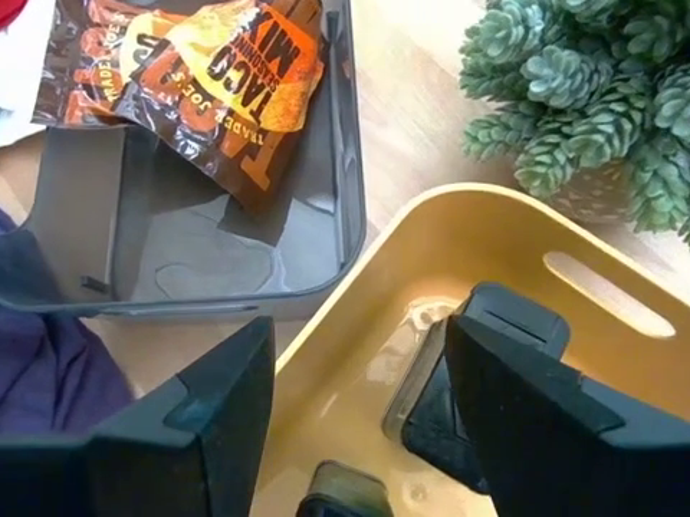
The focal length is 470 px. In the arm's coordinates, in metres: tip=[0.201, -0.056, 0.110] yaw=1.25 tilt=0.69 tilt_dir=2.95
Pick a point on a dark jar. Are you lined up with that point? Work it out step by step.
Dark jar: pixel (420, 410)
Going straight down, the gripper lands at: (366, 376)
Error right in the image ≈ 0.017 m
Error up in the image ≈ -0.016 m
Image right, in the arm's axes = (cos(yaw), sin(yaw)) = (cos(1.25), sin(1.25)) = (0.315, 0.949)
Image up, in the arm's axes = (-sin(yaw), cos(yaw)) = (-0.949, 0.315)
Move = error right × image right + error up × image up = 0.017 × (0.315, 0.949) + (-0.016) × (-0.949, 0.315) = (0.021, 0.011) m
Target = tip + move = (0.201, -0.056) + (0.021, 0.011) = (0.222, -0.045) m
Distance to move = √(0.021² + 0.011²) = 0.024 m
Lined up (within 0.02 m)? 0.024 ≥ 0.02, so no
